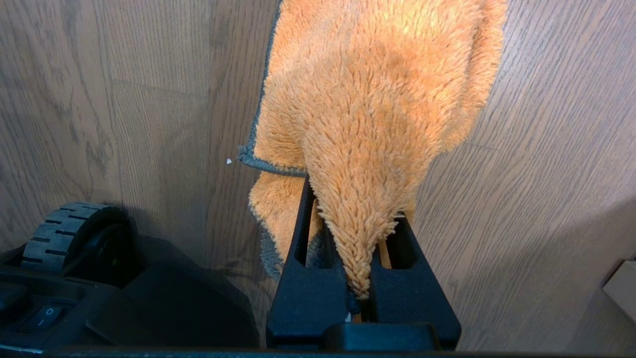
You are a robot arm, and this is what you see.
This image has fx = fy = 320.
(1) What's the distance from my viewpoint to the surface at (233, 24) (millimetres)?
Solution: 358 mm
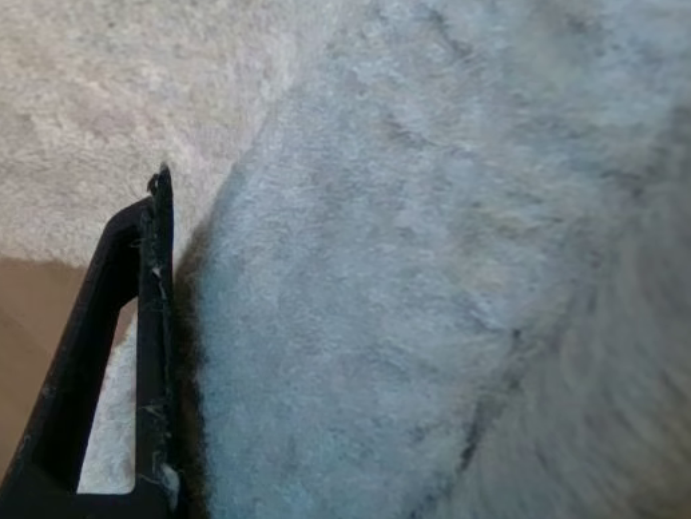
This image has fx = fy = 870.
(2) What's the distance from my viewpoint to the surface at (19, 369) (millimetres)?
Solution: 664 mm
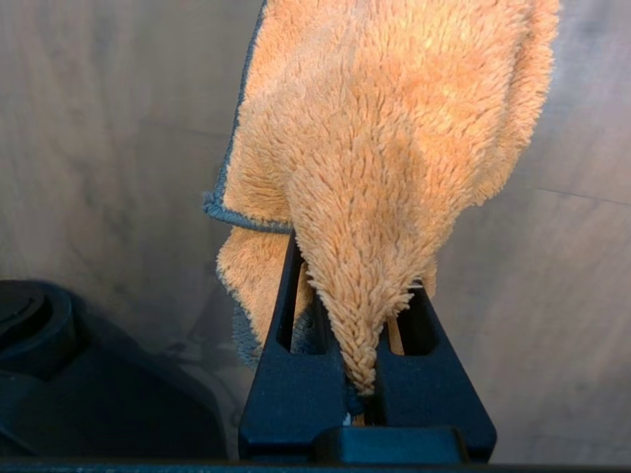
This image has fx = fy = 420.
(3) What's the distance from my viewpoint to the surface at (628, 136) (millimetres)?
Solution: 370 mm
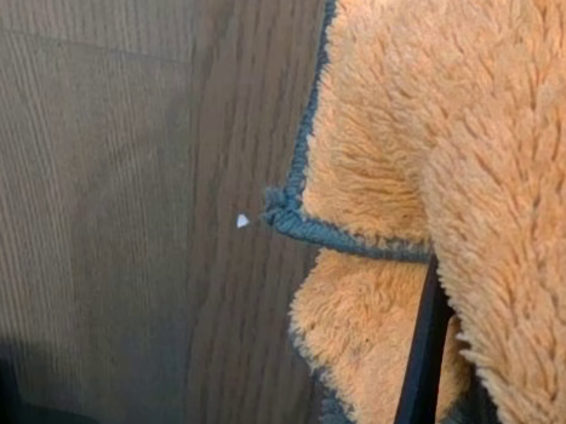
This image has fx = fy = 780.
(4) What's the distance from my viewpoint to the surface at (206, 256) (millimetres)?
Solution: 462 mm
